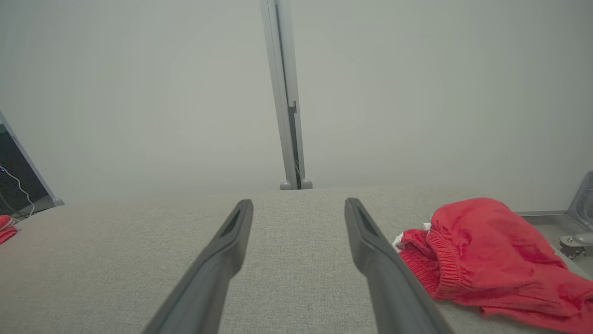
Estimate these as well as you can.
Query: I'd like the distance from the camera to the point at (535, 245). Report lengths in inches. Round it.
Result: 10
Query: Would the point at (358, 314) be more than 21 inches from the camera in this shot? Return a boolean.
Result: False
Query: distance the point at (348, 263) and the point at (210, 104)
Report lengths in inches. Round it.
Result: 25
